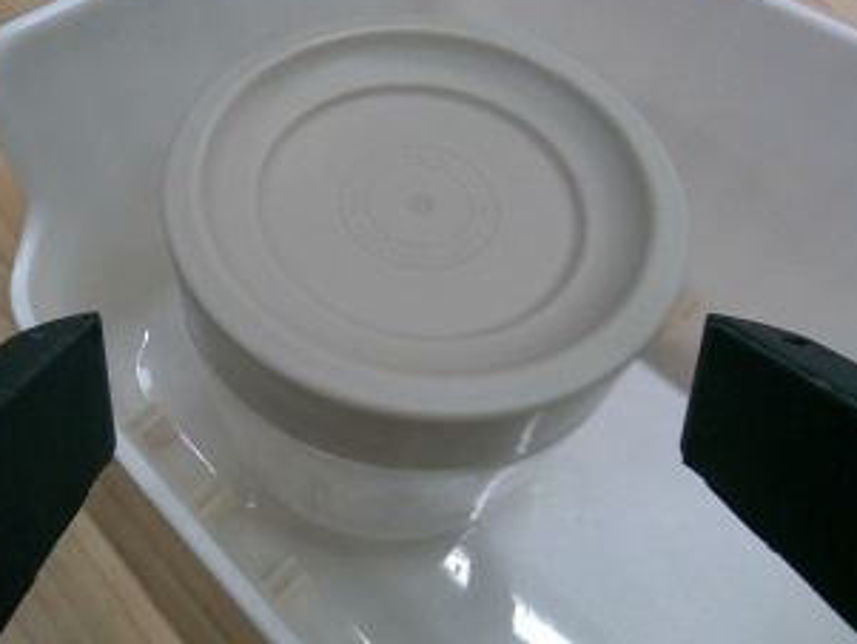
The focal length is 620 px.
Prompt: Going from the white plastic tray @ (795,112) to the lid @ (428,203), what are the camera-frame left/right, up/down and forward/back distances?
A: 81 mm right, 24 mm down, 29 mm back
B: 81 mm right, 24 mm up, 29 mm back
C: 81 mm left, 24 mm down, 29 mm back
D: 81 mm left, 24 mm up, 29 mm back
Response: C

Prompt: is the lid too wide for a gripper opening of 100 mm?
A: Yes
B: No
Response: B

